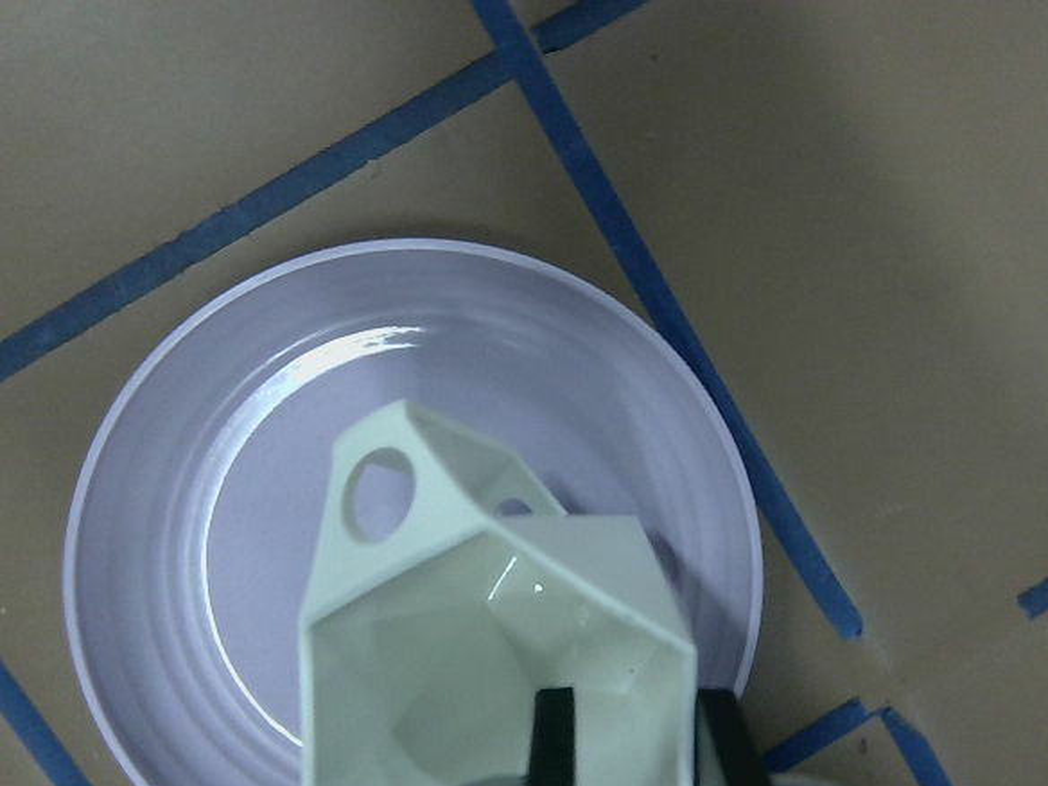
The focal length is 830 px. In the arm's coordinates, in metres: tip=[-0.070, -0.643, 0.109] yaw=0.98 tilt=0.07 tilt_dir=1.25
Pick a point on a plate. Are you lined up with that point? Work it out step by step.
Plate: at (198, 506)
Spot straight below the gripper: (635, 707)
Error right in the image ≈ -0.120 m
Error up in the image ≈ 0.029 m
Image right, in the arm's axes = (cos(yaw), sin(yaw)) = (cos(0.98), sin(0.98)) = (0.557, 0.830)
Image up, in the arm's axes = (-sin(yaw), cos(yaw)) = (-0.830, 0.557)
Move = error right × image right + error up × image up = -0.120 × (0.557, 0.830) + 0.029 × (-0.830, 0.557) = (-0.091, -0.083) m
New position = tip + move = (-0.070, -0.643) + (-0.091, -0.083) = (-0.161, -0.726) m
Length of the move = √((-0.091)² + (-0.083)²) = 0.123 m
Lined up (within 0.02 m)? 0.123 ≥ 0.02, so no
